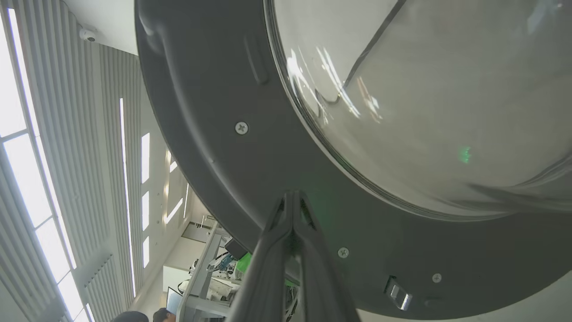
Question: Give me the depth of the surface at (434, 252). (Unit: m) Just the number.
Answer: 0.142

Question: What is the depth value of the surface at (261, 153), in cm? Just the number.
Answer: 12.1

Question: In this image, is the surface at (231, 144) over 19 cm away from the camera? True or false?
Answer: False.

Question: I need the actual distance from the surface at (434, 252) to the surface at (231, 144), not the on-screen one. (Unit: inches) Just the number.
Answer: 5.8

